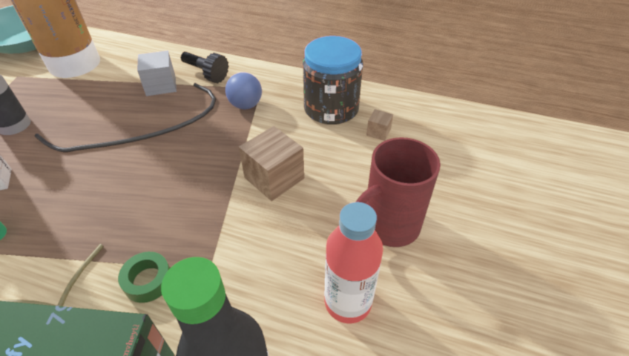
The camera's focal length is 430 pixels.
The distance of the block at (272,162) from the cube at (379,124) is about 18 cm.
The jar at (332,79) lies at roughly 59 cm from the camera.
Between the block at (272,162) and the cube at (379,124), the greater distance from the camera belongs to the cube.
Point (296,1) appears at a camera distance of 253 cm.
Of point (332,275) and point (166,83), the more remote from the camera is point (166,83).
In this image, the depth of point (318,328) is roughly 44 cm.
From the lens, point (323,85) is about 60 cm away.
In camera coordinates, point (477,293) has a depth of 47 cm.
